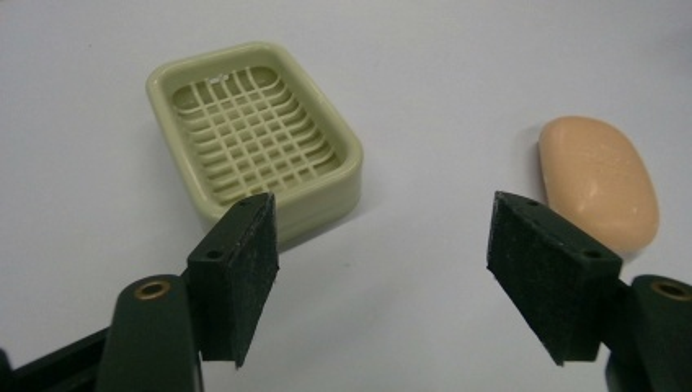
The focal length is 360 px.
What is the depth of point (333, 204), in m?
0.178
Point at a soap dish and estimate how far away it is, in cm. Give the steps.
Position in the image: (253, 134)
Edges: (184, 174), (333, 108)
Apparent size = √((333 - 184)² + (174 - 108)²) = 163 px
Real size ≈ 8.3 cm
Depth = focal length × real size / apparent size = 360 × 8.3 / 163 = 18.3 cm
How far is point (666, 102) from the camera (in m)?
0.269
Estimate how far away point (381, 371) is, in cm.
14.9
